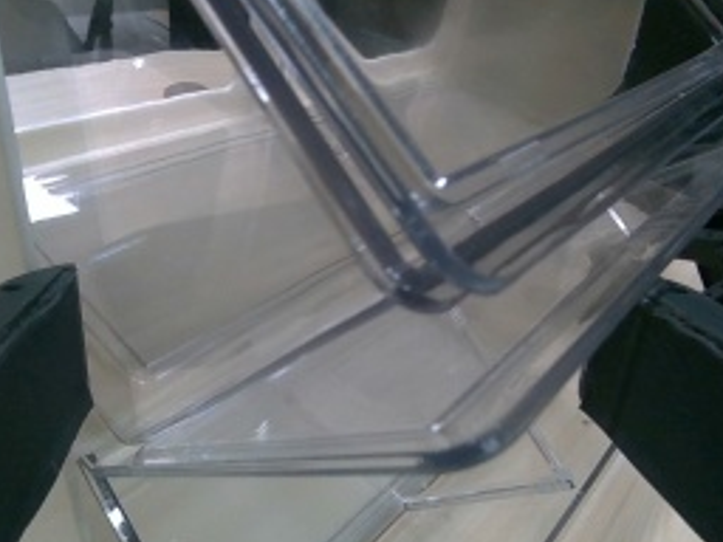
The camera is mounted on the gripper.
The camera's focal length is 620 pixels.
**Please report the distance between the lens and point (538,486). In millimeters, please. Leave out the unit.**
291

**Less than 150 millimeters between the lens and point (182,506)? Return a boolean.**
false

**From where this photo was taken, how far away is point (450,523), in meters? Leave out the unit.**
0.270

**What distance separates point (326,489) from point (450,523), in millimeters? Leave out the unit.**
55

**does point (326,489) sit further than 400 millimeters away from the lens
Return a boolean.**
false

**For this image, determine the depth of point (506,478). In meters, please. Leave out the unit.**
0.298

